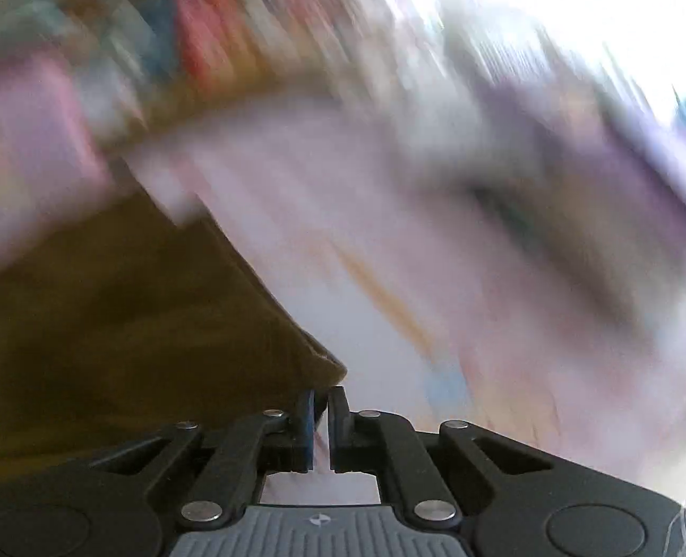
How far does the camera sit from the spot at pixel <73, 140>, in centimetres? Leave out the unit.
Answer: 41.1
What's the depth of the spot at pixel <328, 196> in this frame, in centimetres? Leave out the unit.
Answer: 36.5
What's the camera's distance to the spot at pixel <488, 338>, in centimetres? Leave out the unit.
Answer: 24.6
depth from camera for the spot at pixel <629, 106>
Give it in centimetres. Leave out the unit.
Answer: 22.9
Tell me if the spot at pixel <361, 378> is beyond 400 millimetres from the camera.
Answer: no
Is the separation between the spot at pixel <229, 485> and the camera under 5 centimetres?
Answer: no
